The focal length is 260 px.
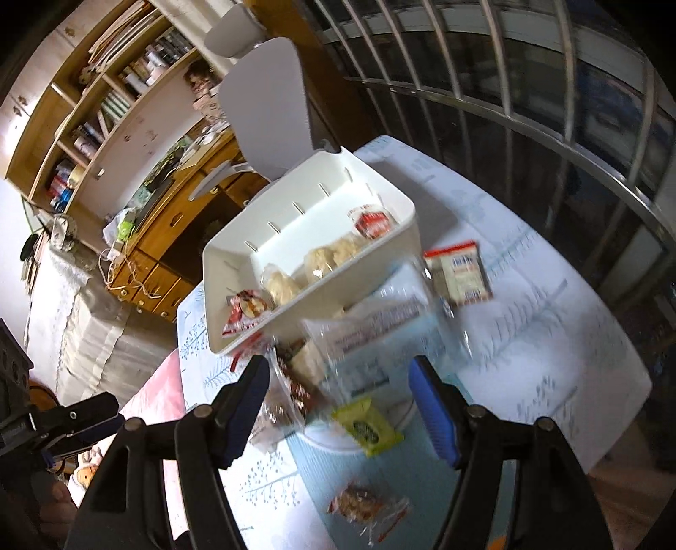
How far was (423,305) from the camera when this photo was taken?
252 mm

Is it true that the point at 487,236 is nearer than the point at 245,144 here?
Yes

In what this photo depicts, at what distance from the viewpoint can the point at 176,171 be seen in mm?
1045

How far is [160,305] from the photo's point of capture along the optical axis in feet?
4.043

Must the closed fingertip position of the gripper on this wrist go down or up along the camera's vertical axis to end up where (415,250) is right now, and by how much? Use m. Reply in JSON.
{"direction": "up", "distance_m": 0.086}

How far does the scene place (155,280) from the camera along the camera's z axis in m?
1.122

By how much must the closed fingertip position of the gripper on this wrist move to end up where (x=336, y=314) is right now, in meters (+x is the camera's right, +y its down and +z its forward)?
(-0.003, -0.005, 0.211)

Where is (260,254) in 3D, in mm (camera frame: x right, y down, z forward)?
(-154, -72, 497)

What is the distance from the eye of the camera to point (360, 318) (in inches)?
10.40

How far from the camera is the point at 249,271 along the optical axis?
1.612 feet

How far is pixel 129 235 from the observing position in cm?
102.2

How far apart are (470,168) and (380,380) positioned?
0.566 metres

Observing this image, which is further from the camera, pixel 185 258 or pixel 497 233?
pixel 185 258

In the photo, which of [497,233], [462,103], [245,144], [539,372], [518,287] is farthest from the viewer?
[245,144]

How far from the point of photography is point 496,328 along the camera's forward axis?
0.252 meters

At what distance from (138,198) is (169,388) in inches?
49.72

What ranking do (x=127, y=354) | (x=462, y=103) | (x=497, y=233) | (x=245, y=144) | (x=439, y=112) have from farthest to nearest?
(x=127, y=354)
(x=245, y=144)
(x=439, y=112)
(x=462, y=103)
(x=497, y=233)

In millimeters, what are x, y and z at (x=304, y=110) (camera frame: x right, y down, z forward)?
(-90, -483, 568)

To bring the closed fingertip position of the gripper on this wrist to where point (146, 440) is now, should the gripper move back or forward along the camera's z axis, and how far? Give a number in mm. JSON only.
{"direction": "back", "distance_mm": 73}

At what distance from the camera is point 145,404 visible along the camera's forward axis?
0.715 meters

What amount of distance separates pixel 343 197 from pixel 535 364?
0.406 meters

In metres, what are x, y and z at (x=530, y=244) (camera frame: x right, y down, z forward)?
(0.251, -0.060, 0.267)

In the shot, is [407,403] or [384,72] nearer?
[407,403]

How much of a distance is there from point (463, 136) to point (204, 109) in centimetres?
130.1

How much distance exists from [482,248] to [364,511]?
347 millimetres

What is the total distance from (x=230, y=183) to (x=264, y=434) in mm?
1060

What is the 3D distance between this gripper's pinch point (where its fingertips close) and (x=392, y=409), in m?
0.155
